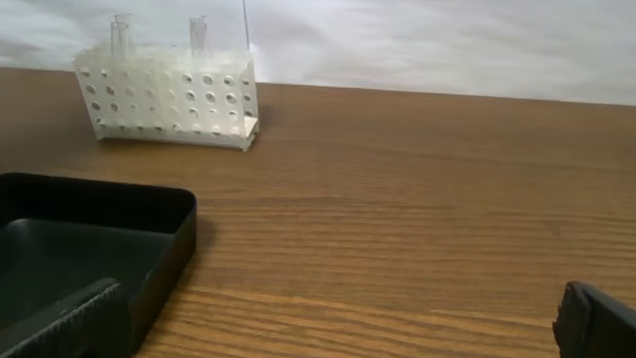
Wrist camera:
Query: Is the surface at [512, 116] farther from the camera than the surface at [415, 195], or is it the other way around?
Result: It's the surface at [512, 116].
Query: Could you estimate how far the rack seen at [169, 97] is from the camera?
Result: Close to 464 millimetres.
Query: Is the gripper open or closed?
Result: Open
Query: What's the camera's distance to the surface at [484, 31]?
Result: Estimated at 559 millimetres.
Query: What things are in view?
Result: White rack, clear tubes, black tray, wooden table, gripper fingers
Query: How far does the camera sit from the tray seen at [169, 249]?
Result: Estimated at 297 millimetres.
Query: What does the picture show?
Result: A wooden tabletop with a white rack holding clear tubes and a black tray, seen between two dark gripper fingers.
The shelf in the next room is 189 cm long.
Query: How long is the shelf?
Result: 189 cm
